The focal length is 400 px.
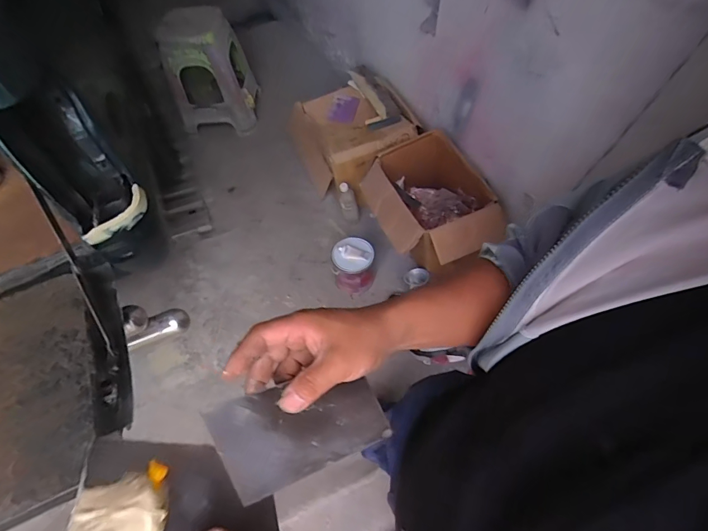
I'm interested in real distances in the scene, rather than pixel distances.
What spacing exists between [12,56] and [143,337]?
655 millimetres

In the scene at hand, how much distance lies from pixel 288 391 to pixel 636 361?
0.233 metres

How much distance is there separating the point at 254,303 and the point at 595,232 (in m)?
1.392

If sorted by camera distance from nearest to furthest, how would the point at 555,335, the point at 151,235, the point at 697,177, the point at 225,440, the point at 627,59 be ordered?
1. the point at 697,177
2. the point at 555,335
3. the point at 225,440
4. the point at 627,59
5. the point at 151,235

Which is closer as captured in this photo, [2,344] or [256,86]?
[2,344]

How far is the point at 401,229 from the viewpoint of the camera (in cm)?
133.9

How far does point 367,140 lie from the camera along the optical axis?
5.326 ft

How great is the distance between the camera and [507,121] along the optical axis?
1.264 meters

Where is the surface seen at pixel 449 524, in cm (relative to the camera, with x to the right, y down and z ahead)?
(7.1, 19.3, 29.9)

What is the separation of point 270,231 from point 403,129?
28.39 inches

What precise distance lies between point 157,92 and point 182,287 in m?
1.053

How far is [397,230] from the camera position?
134.1cm

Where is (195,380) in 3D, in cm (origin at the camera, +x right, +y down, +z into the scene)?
(-57.0, 41.2, 144.2)

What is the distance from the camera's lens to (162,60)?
6.669ft

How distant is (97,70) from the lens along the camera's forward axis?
5.414 feet

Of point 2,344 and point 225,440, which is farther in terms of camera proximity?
point 2,344

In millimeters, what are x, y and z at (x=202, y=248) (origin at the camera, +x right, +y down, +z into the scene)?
(-664, -75, 1761)

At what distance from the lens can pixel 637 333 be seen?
0.687 ft

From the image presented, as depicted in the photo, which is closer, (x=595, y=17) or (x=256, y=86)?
(x=595, y=17)

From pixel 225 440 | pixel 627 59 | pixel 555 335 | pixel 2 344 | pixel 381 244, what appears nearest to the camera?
pixel 555 335

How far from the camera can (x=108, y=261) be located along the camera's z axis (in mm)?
951

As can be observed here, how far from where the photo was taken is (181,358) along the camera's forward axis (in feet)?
4.832

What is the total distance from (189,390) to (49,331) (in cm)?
71.6
